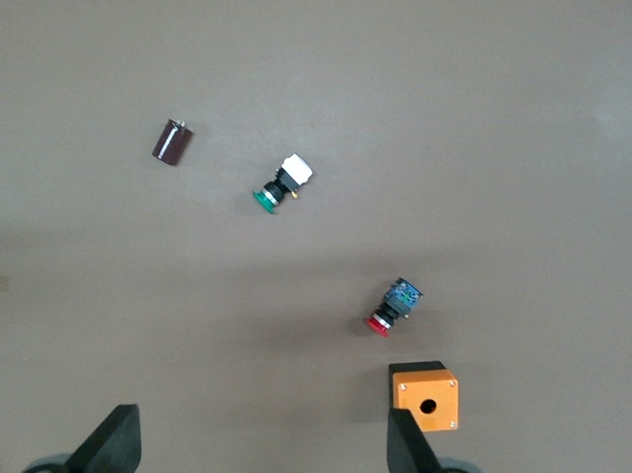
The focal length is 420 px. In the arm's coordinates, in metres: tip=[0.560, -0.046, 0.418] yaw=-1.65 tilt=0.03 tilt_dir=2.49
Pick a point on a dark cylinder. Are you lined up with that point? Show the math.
Dark cylinder: at (171, 141)
Going straight down, the gripper lands at: (289, 264)
Gap right in the picture ≈ -0.144 m
Gap up in the picture ≈ 0.162 m
Picture right, in the arm's axes = (cos(yaw), sin(yaw)) = (cos(-1.65), sin(-1.65)) = (-0.079, -0.997)
Picture up, in the arm's axes = (-sin(yaw), cos(yaw)) = (0.997, -0.079)
Move = gap right * picture right + gap up * picture up = -0.144 * (-0.079, -0.997) + 0.162 * (0.997, -0.079) = (0.173, 0.131) m
New position = tip + move = (0.560, -0.046) + (0.173, 0.131) = (0.733, 0.085) m
Length of the move = sqrt(0.173^2 + 0.131^2) = 0.217 m
Lined up (within 0.02 m)? 0.217 >= 0.02, so no
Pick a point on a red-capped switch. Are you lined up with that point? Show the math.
Red-capped switch: at (393, 305)
Going straight down, the gripper lands at: (289, 264)
Gap right in the picture ≈ 0.139 m
Gap up in the picture ≈ -0.054 m
Picture right, in the arm's axes = (cos(yaw), sin(yaw)) = (cos(-1.65), sin(-1.65)) = (-0.079, -0.997)
Picture up, in the arm's axes = (-sin(yaw), cos(yaw)) = (0.997, -0.079)
Move = gap right * picture right + gap up * picture up = 0.139 * (-0.079, -0.997) + (-0.054) * (0.997, -0.079) = (-0.065, -0.134) m
New position = tip + move = (0.560, -0.046) + (-0.065, -0.134) = (0.495, -0.180) m
Length of the move = sqrt((-0.065)^2 + (-0.134)^2) = 0.149 m
Lined up (within 0.02 m)? 0.149 >= 0.02, so no
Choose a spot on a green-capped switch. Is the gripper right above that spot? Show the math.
Green-capped switch: at (281, 182)
Going straight down, the gripper lands at: (289, 264)
Gap right in the picture ≈ -0.008 m
Gap up in the picture ≈ 0.109 m
Picture right, in the arm's axes = (cos(yaw), sin(yaw)) = (cos(-1.65), sin(-1.65)) = (-0.079, -0.997)
Picture up, in the arm's axes = (-sin(yaw), cos(yaw)) = (0.997, -0.079)
Move = gap right * picture right + gap up * picture up = -0.008 * (-0.079, -0.997) + 0.109 * (0.997, -0.079) = (0.109, -0.001) m
New position = tip + move = (0.560, -0.046) + (0.109, -0.001) = (0.669, -0.047) m
Length of the move = sqrt(0.109^2 + (-0.001)^2) = 0.109 m
Lined up (within 0.02 m)? 0.109 >= 0.02, so no
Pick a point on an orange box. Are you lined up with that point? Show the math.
Orange box: at (426, 395)
Going straight down, the gripper lands at: (289, 264)
Gap right in the picture ≈ 0.177 m
Gap up in the picture ≈ -0.167 m
Picture right, in the arm's axes = (cos(yaw), sin(yaw)) = (cos(-1.65), sin(-1.65)) = (-0.079, -0.997)
Picture up, in the arm's axes = (-sin(yaw), cos(yaw)) = (0.997, -0.079)
Move = gap right * picture right + gap up * picture up = 0.177 * (-0.079, -0.997) + (-0.167) * (0.997, -0.079) = (-0.180, -0.163) m
New position = tip + move = (0.560, -0.046) + (-0.180, -0.163) = (0.380, -0.209) m
Length of the move = sqrt((-0.180)^2 + (-0.163)^2) = 0.243 m
Lined up (within 0.02 m)? 0.243 >= 0.02, so no
